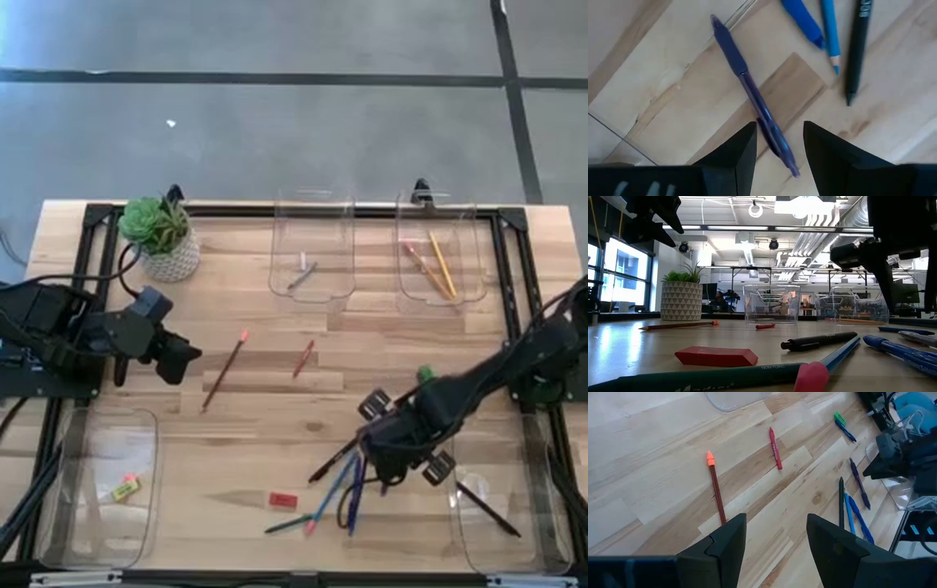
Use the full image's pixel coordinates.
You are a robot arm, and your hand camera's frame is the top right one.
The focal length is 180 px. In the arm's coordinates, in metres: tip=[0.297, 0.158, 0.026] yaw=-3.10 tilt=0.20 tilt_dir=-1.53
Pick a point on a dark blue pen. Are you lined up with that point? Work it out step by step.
Dark blue pen: at (749, 89)
Where the gripper would land: (779, 114)
Offset right in the image ≈ -0.023 m
Offset up in the image ≈ 0.020 m
Image right, in the arm's axes = (cos(yaw), sin(yaw)) = (cos(-3.10), sin(-3.10)) = (-0.999, -0.042)
Image up, in the arm's axes = (-sin(yaw), cos(yaw)) = (0.042, -0.999)
Move = offset right * image right + offset up * image up = -0.023 * (-0.999, -0.042) + 0.020 * (0.042, -0.999) = (0.024, -0.019) m
Goal = tip + move = (0.297, 0.158) + (0.024, -0.019) = (0.321, 0.139) m
Length of the move = sqrt(0.024^2 + (-0.019)^2) = 0.031 m
Lined up (within 0.02 m)? 0.031 >= 0.02, so no
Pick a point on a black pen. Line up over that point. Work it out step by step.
Black pen: at (858, 49)
Where the gripper would land: (779, 114)
Offset right in the image ≈ 0.058 m
Offset up in the image ≈ 0.051 m
Image right, in the arm's axes = (cos(yaw), sin(yaw)) = (cos(-3.10), sin(-3.10)) = (-0.999, -0.042)
Image up, in the arm's axes = (-sin(yaw), cos(yaw)) = (0.042, -0.999)
Move = offset right * image right + offset up * image up = 0.058 * (-0.999, -0.042) + 0.051 * (0.042, -0.999) = (-0.056, -0.053) m
Goal = tip + move = (0.297, 0.158) + (-0.056, -0.053) = (0.241, 0.105) m
Length of the move = sqrt((-0.056)^2 + (-0.053)^2) = 0.077 m
Lined up already (within 0.02 m)? 0.077 >= 0.02, so no
